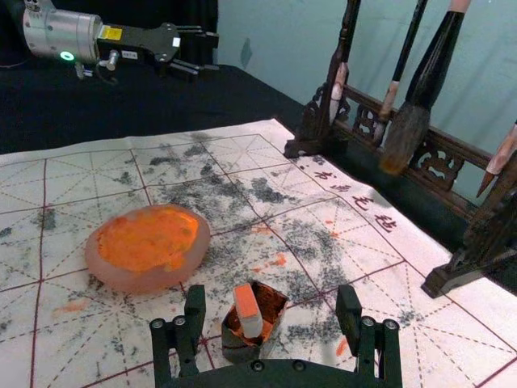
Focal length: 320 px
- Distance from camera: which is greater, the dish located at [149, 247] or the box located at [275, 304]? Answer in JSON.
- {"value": "dish"}
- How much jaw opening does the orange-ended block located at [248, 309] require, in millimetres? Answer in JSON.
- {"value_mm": 11}
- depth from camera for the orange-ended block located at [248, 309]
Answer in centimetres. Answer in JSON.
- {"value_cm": 15}
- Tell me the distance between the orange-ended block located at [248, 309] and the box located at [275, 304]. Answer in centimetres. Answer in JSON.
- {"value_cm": 5}
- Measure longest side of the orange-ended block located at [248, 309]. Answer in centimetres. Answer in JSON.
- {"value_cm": 3}
